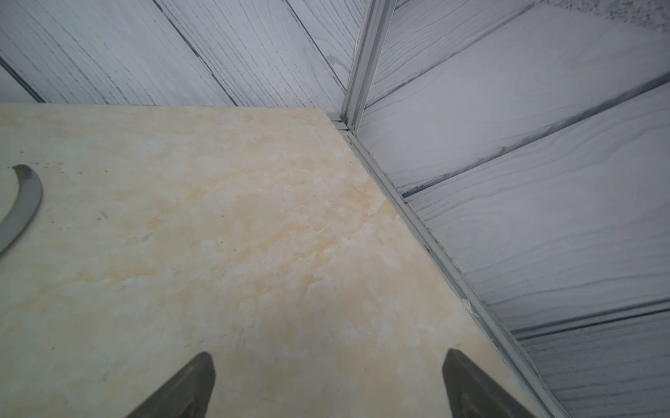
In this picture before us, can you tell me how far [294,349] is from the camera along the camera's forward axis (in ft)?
0.582

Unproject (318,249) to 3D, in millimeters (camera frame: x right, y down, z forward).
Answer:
(-12, 26, 236)

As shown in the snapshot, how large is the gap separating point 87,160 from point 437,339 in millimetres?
379

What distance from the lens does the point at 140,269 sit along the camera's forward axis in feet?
0.617

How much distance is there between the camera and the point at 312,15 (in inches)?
13.04

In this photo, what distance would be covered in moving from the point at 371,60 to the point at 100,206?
15.77 inches

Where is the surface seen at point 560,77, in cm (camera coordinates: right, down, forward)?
(21.0, -12.5, 21.5)

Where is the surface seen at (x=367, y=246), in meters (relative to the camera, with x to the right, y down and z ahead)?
(0.040, 0.024, 0.253)

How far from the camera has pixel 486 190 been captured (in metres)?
0.281

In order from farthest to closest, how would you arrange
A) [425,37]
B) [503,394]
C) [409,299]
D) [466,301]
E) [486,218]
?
1. [425,37]
2. [486,218]
3. [466,301]
4. [409,299]
5. [503,394]

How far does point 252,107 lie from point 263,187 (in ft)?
0.563

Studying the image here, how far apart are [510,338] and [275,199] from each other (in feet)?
0.950

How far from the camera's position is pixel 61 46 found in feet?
0.894

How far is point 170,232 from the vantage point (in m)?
0.213

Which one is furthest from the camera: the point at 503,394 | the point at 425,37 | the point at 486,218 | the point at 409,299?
the point at 425,37

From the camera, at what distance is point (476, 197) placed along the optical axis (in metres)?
0.292

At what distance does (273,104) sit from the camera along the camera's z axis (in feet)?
1.279

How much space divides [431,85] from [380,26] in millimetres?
122

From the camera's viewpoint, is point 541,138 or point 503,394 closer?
point 503,394

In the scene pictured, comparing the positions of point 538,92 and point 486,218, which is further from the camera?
point 486,218

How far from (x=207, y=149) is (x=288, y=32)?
19.8 centimetres

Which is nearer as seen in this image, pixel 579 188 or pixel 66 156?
pixel 579 188

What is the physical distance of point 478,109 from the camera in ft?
0.917
